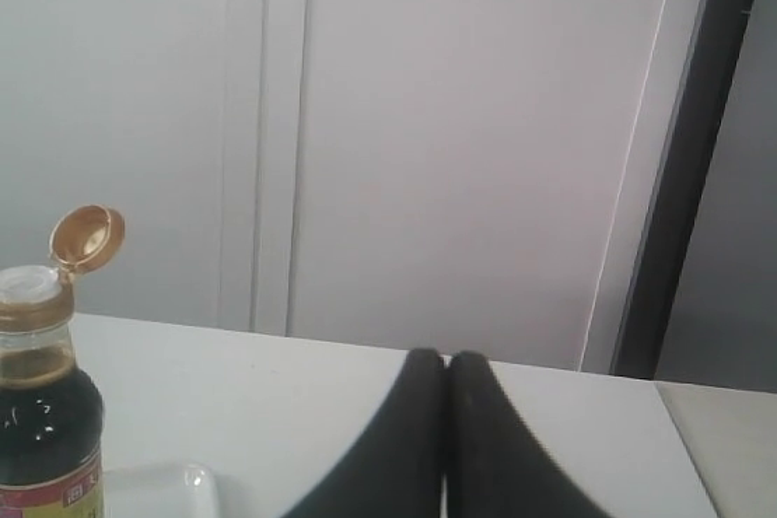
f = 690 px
Tell the distance of the fingers tips to the bottle at pixel x=49, y=468.
About 33.5 cm.

